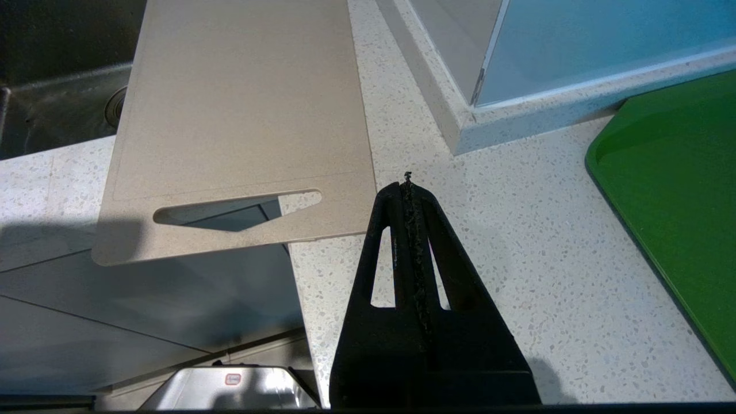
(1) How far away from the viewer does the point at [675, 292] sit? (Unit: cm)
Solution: ~28.6 centimetres
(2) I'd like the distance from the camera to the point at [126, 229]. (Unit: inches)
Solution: ~13.1 inches
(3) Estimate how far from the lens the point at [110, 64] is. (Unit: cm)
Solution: ~73.7 centimetres
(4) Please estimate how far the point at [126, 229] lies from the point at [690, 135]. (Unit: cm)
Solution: ~54.8 centimetres
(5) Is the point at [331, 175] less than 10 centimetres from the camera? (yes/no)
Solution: No
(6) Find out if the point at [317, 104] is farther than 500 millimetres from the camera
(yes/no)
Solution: No
